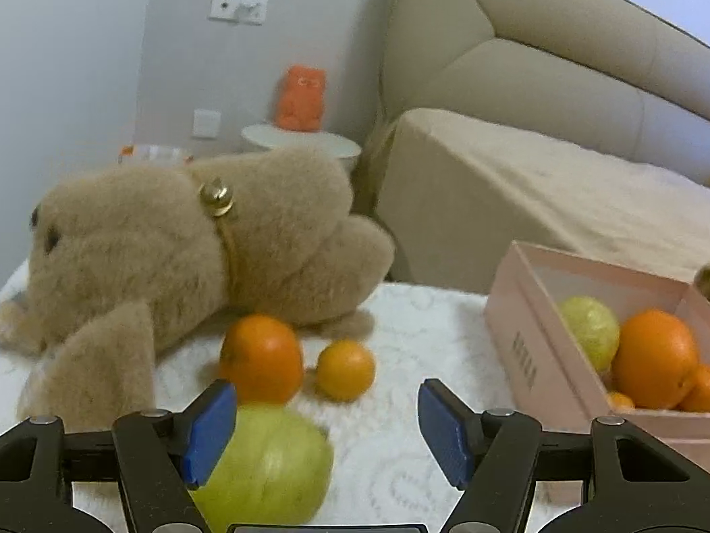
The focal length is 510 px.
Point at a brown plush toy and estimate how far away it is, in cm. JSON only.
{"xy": [138, 252], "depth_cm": 22.9}
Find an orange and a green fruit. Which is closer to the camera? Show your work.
Orange: at (261, 359), depth: about 24.6 cm
Green fruit: at (591, 322), depth: about 30.6 cm
Compare the depths: 24.6 < 30.6
Closer: orange
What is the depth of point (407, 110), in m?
1.383
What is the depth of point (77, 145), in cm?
101.0
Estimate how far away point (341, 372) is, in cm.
27.4
